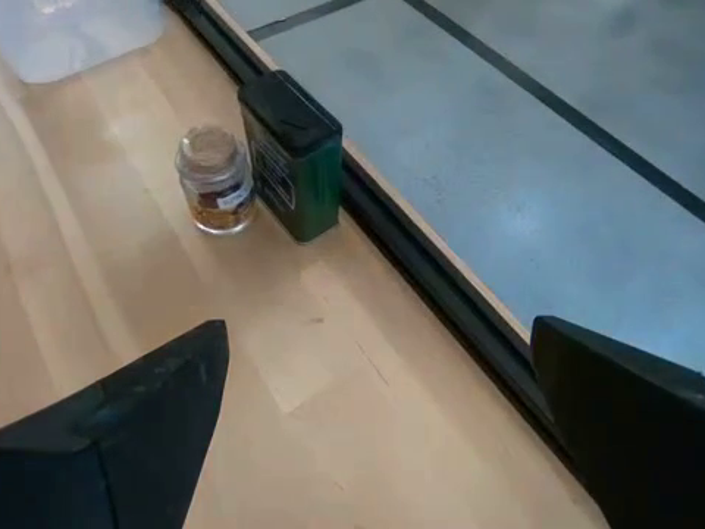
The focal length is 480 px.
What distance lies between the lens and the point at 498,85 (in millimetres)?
1722

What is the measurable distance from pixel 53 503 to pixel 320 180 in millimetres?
217

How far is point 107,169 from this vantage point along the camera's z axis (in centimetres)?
31.8

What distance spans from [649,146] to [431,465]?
5.648 ft

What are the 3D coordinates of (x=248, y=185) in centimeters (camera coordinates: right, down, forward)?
(-6.1, -4.6, 27.8)

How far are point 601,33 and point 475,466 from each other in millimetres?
2171

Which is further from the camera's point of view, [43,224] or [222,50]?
[222,50]

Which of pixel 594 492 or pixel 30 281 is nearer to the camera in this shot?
pixel 594 492

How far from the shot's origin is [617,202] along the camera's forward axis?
146.7 centimetres

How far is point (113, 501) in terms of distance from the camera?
0.061 m

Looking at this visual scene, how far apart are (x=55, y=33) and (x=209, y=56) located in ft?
0.366

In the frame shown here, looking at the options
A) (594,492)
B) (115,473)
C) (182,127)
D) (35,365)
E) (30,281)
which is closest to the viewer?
(115,473)

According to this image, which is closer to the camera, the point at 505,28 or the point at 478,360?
the point at 478,360

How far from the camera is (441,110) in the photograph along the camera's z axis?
1639 mm

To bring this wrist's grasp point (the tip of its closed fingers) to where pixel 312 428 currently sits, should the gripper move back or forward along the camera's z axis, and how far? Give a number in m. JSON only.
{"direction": "forward", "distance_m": 0.128}

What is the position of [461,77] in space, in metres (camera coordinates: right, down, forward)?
(0.393, -0.676, 1.738)

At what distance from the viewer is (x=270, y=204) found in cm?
30.0

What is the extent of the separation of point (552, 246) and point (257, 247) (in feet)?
4.093

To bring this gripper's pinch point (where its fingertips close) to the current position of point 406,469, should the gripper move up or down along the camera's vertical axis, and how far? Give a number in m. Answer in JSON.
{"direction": "down", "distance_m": 0.080}

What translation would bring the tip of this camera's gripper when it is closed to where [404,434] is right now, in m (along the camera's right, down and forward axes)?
(0.021, 0.066, 0.129)

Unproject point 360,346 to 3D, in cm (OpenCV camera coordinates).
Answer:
(0.4, 4.4, 26.1)

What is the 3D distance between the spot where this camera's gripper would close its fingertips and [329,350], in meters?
0.153

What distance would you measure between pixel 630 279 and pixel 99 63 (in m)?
1.369

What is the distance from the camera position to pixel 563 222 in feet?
4.649

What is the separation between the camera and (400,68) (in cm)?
174.8

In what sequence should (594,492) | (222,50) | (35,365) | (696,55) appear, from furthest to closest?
(696,55) > (222,50) > (35,365) > (594,492)

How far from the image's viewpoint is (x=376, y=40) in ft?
6.016
